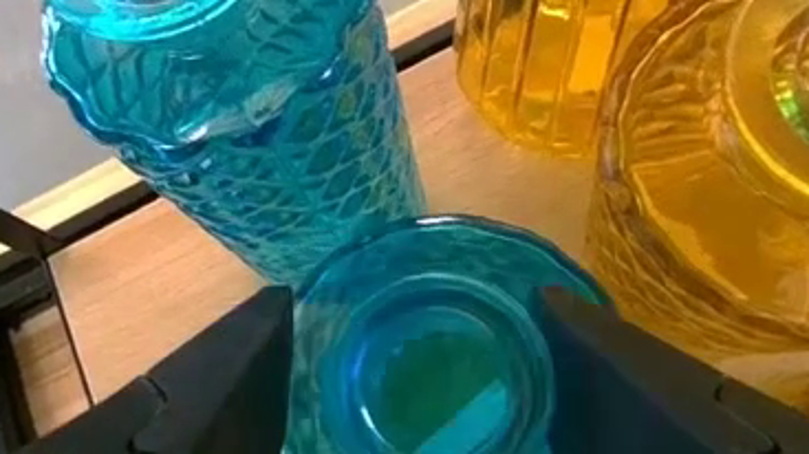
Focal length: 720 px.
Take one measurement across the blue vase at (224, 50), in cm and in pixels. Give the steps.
Real size ~ 5.0 cm
Endpoints: (61, 92), (379, 11)
Size in the image = sqrt((379 - 61)**2 + (92 - 11)**2) = 328 px
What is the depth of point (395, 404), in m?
0.097
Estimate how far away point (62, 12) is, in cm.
9.4
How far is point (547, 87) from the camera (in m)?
0.169
